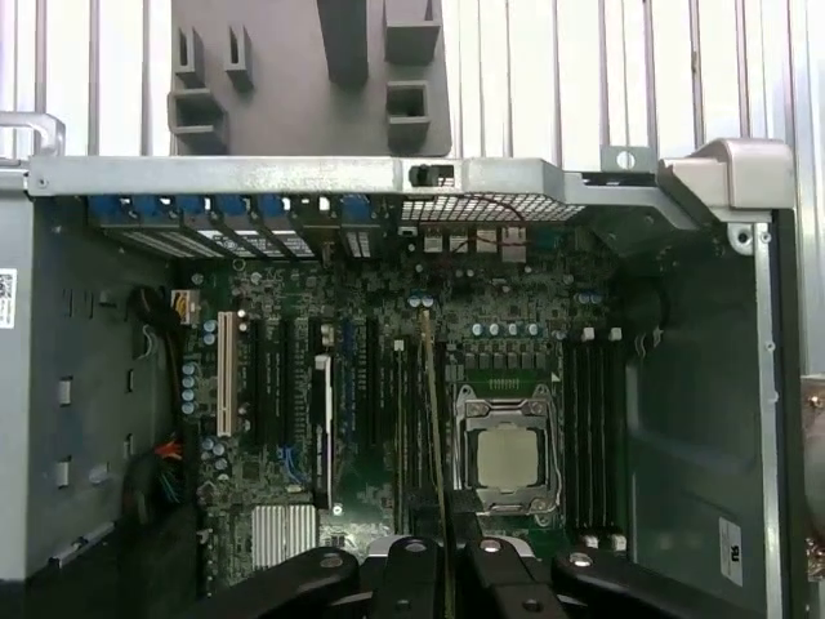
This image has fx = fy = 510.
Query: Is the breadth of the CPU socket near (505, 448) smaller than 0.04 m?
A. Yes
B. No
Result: B. No
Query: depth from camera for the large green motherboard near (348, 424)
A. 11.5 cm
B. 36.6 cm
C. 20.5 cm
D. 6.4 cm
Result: B. 36.6 cm
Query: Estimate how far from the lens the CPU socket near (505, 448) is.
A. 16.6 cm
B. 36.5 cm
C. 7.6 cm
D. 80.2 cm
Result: B. 36.5 cm
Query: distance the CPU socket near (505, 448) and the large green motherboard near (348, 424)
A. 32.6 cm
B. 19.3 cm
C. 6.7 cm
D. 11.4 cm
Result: D. 11.4 cm
